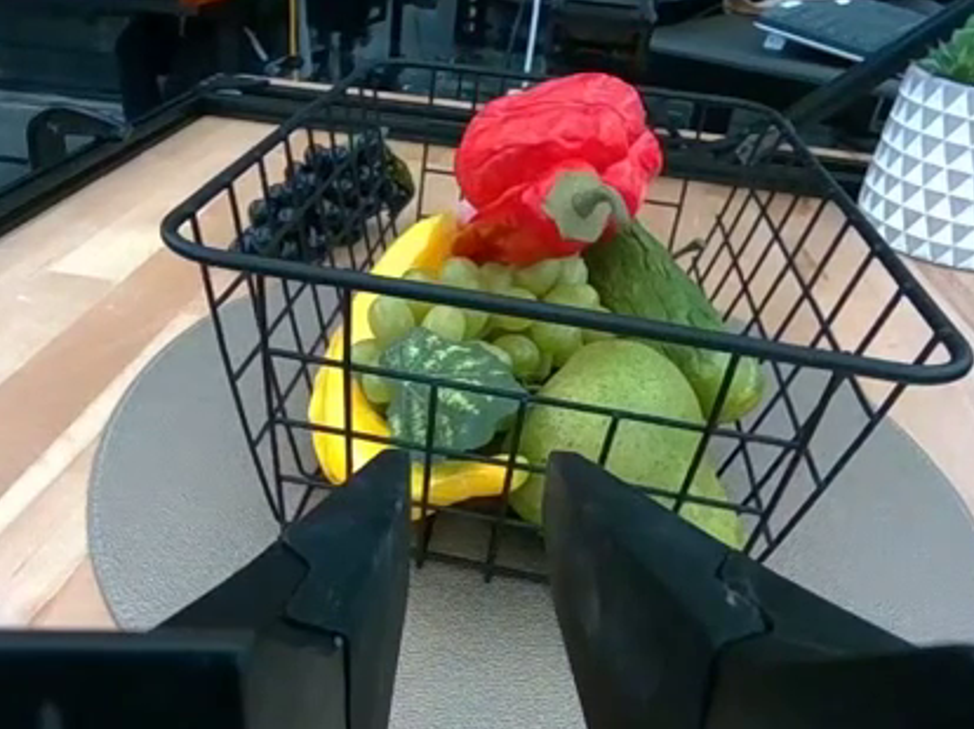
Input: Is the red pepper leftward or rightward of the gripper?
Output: right
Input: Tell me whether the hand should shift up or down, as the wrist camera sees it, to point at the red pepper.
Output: up
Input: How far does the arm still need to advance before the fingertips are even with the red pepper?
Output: around 23.0 cm
